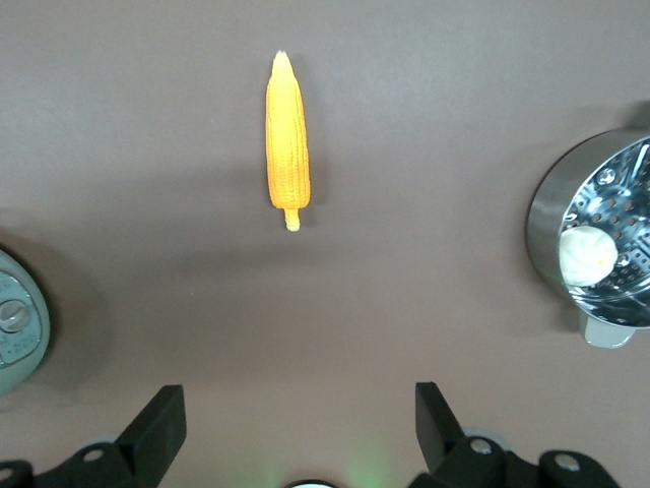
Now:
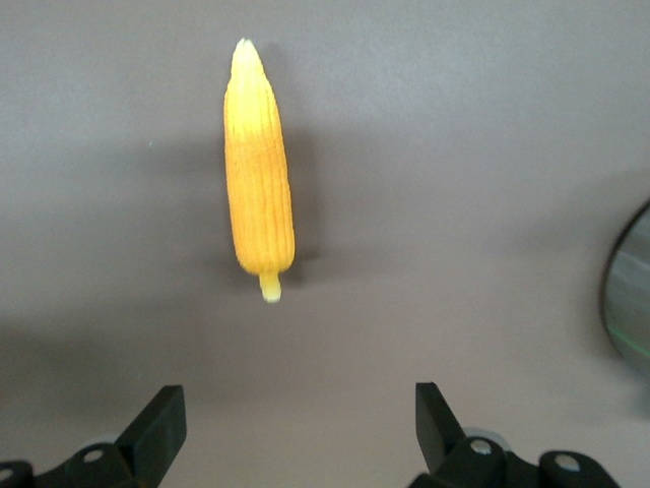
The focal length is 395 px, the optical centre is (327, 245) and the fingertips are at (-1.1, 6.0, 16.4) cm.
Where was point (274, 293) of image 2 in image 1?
[295, 225]
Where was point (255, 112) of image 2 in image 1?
[288, 97]
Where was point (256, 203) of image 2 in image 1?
[286, 158]
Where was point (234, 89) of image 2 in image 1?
[274, 82]
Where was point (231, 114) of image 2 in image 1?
[271, 99]
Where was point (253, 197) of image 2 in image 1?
[284, 154]
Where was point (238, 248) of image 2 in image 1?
[271, 191]
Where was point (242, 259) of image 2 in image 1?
[274, 199]
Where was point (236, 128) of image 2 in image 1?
[274, 107]
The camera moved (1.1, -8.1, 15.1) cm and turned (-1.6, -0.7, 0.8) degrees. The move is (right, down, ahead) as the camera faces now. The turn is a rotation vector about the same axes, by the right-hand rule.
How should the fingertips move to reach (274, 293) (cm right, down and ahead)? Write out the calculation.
Match in image 1: (295, 225)
Lens distortion: small
Without the rotation = (295, 225) rotated by (1.6, 0.7, -0.8) degrees = (299, 214)
Shift in y = 214 - 293 = -79 px
Pixels from centre = 214 - 245 = -31 px
Depth = (focal length * move down - pixels from centre * move ahead) / shift = (395 * (-8.1) - (-31) * 15.1) / (-79) = (-3199.5 - (-468.1)) / (-79) = -2731.4 / (-79) = 34.6 cm
Right of the camera = (x - centre x) * depth / focal length = (274 - 327) * 34.6 / 395 = -4.6 cm
Down from the camera = (y - centre y) * depth / focal length = (293 - 245) * 34.6 / 395 = 4.2 cm
Offset = (right, down, depth) - fingertips = (-4.6, 4.2, 34.6) - (-1.1, 6.0, 16.4) = (-3.5, -1.8, 18.2) cm
Between the fingers? no
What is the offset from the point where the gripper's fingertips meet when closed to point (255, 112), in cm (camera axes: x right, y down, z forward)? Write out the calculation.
Match in image 1: (288, 97)
Lens distortion: small
Without the rotation = (288, 97) rotated by (1.6, 0.7, -0.8) degrees = (290, 85)
Shift in x = 290 - 255 = 35 px
Pixels from centre = 290 - 327 = -37 px
Depth = (focal length * move right - pixels from centre * move ahead) / shift = (395 * 1.1 - (-37) * 15.1) / 35 = (434.5 - (-558.7)) / 35 = 993.2 / 35 = 28.4 cm
Right of the camera = (x - centre x) * depth / focal length = (255 - 327) * 28.4 / 395 = -5.2 cm
Down from the camera = (y - centre y) * depth / focal length = (112 - 245) * 28.4 / 395 = -9.6 cm
Offset = (right, down, depth) - fingertips = (-5.2, -9.6, 28.4) - (-1.1, 6.0, 16.4) = (-4.1, -15.6, 12.0) cm
Between the fingers? no
